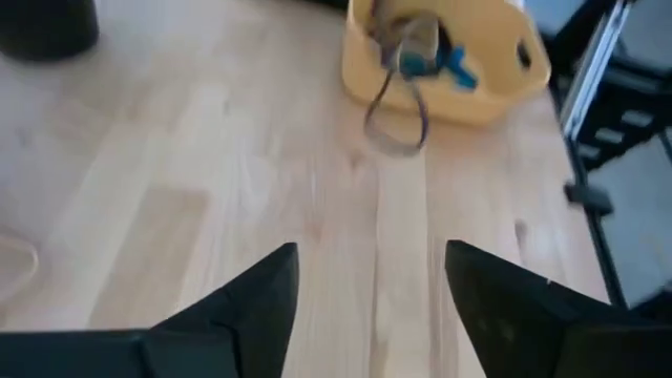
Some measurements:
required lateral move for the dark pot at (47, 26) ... left
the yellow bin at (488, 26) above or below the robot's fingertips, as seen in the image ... above
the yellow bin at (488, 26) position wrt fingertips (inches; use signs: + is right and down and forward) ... 6.5, -4.1, 13.5
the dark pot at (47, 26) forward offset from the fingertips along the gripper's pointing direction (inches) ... 7.7
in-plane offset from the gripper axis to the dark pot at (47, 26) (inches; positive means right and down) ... -9.4, -3.4
